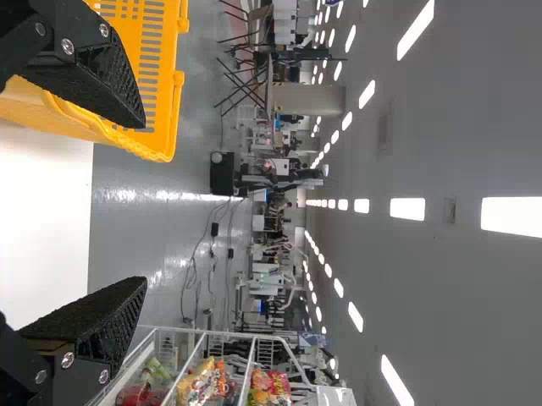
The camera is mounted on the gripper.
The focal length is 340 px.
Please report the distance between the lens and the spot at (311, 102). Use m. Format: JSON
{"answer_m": 8.020}
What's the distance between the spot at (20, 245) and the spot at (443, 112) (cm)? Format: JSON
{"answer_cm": 397.6}
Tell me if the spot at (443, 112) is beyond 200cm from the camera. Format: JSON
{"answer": true}
